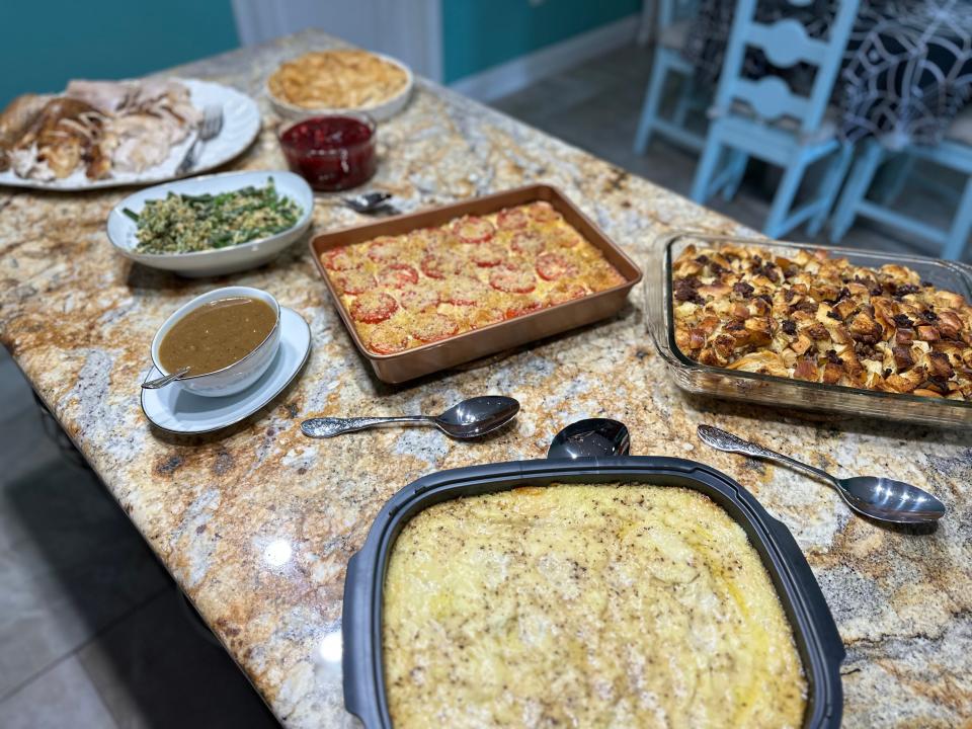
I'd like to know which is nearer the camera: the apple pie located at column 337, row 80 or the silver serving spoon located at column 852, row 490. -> The silver serving spoon
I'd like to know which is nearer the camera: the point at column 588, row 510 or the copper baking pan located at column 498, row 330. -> The point at column 588, row 510
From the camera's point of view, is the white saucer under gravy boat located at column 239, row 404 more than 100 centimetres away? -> No
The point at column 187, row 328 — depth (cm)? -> 79.6 centimetres
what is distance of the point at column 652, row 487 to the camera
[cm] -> 69.5 centimetres
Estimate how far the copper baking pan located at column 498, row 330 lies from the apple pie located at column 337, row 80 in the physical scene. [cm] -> 71.8 centimetres
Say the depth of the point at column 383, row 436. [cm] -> 78.9 centimetres
